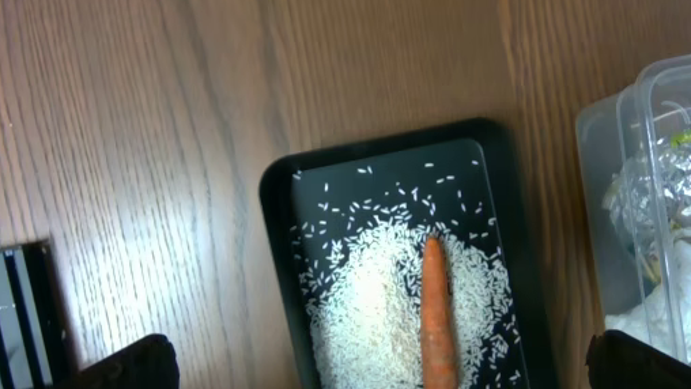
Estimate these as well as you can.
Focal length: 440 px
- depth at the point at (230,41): 358 millimeters
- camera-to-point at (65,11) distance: 358 millimeters
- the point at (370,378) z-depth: 354 millimeters
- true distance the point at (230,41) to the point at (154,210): 146 millimeters
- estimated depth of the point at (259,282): 358 millimeters
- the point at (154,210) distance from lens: 357 millimeters
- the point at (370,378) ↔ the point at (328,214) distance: 137 millimeters
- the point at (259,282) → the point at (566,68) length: 310 millimeters
